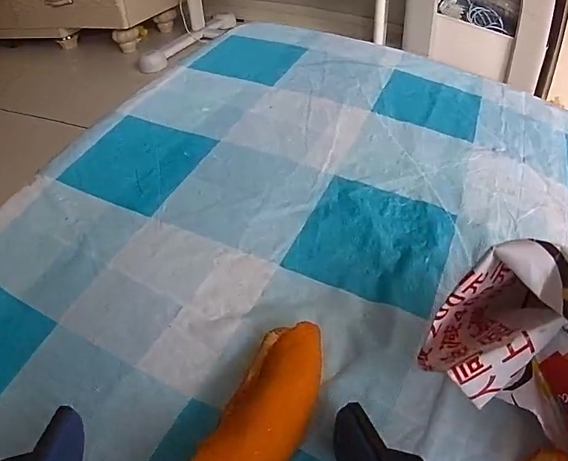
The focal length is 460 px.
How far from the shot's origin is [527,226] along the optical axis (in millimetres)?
176

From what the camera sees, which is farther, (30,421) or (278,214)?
(278,214)

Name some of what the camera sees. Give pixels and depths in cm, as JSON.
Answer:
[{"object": "long orange peel", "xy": [252, 434], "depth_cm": 9.9}]

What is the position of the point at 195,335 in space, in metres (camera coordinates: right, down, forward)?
(-0.027, 0.032, 0.136)

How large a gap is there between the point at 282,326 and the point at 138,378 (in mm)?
47

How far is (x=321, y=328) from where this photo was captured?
140mm

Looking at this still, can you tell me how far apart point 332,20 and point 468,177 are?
4.427ft

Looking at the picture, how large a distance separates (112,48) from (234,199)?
1.47 metres

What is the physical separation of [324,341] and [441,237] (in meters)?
0.07

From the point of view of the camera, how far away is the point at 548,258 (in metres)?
0.09

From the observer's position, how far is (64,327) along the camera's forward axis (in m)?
0.14

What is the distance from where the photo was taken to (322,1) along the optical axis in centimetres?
135.1

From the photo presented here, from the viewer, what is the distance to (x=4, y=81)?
4.297 ft

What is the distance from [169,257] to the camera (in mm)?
158

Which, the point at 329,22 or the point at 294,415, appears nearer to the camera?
the point at 294,415

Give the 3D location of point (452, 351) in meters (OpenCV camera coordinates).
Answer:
(0.040, 0.027, 0.100)

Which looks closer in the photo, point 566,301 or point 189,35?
point 566,301

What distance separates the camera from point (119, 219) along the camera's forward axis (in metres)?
0.17
